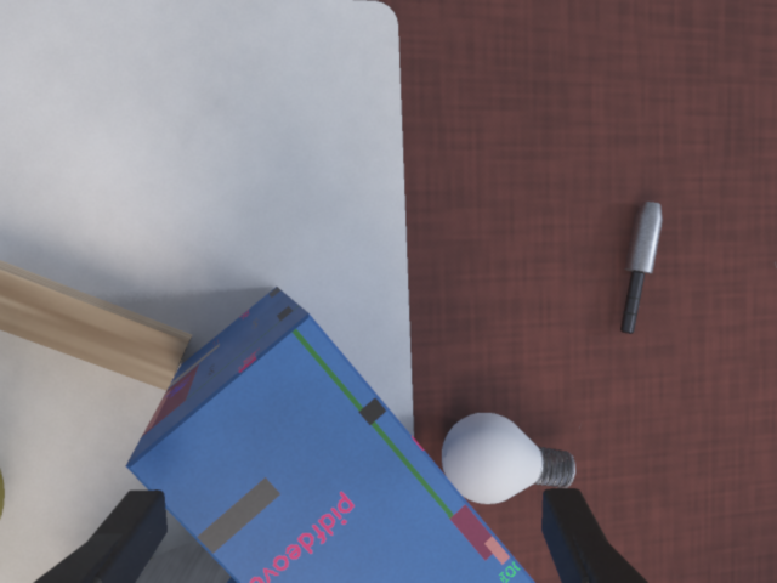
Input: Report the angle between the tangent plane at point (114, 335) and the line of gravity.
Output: 90°.
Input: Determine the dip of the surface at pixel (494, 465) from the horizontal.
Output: 13°.
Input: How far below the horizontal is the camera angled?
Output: 77°.
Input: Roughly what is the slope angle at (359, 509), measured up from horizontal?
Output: 0°.
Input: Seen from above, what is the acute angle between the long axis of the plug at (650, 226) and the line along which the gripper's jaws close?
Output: 79°.
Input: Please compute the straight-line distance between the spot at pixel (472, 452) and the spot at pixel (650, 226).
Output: 13 cm.
